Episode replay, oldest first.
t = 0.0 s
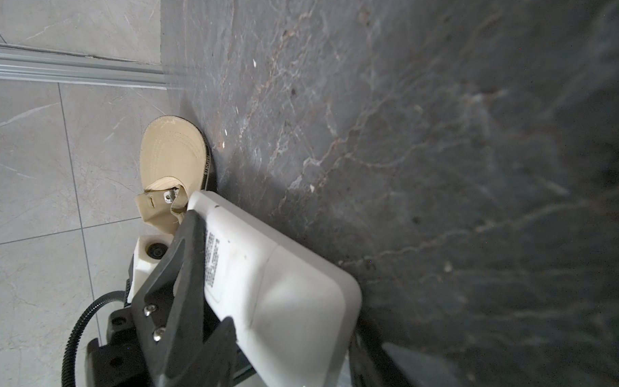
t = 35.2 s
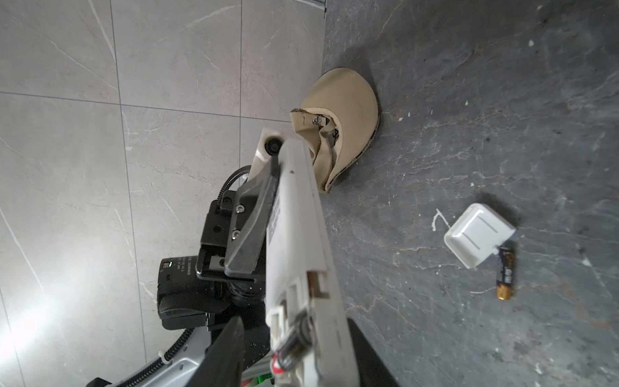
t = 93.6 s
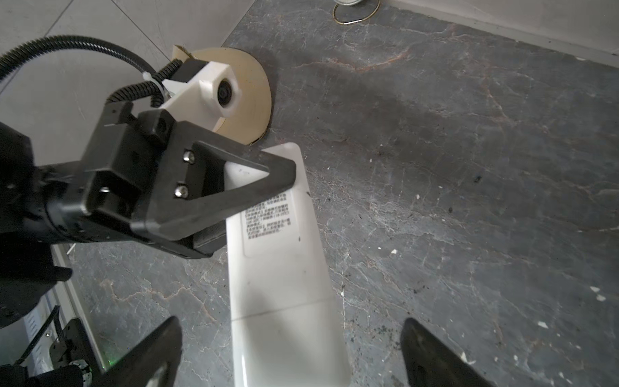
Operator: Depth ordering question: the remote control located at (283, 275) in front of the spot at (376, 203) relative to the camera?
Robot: Yes
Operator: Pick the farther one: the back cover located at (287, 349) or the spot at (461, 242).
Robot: The spot at (461, 242)
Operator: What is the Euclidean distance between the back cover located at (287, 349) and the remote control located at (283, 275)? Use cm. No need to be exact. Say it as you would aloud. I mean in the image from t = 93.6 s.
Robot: Three centimetres
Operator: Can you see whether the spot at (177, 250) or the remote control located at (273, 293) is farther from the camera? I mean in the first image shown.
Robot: The spot at (177, 250)
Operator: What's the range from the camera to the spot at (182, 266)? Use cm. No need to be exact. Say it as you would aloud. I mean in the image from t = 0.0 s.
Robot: Twelve centimetres
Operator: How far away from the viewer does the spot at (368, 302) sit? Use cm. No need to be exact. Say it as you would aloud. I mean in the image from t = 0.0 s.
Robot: Nine centimetres
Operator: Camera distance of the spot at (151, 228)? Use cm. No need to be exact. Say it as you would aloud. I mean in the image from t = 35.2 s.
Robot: Fifty-three centimetres
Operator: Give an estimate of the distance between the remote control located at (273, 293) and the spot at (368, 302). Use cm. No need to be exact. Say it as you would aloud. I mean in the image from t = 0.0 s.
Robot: Four centimetres
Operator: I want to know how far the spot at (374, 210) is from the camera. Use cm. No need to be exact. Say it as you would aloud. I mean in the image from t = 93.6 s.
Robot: Thirty centimetres
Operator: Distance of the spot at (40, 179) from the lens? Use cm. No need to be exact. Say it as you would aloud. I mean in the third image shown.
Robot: Thirteen centimetres
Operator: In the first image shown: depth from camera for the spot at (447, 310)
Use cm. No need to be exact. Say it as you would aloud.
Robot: Seven centimetres
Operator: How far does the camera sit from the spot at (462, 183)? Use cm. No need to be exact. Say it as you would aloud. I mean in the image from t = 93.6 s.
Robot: Twenty-eight centimetres
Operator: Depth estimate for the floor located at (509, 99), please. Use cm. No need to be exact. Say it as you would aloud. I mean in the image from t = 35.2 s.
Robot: Twenty-two centimetres
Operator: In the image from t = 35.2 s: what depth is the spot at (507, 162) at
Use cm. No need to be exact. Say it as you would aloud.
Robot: Twenty-two centimetres
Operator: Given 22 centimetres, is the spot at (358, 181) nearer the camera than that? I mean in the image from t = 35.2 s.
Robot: No
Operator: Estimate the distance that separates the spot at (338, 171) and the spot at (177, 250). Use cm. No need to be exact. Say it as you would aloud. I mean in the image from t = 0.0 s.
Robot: Eleven centimetres
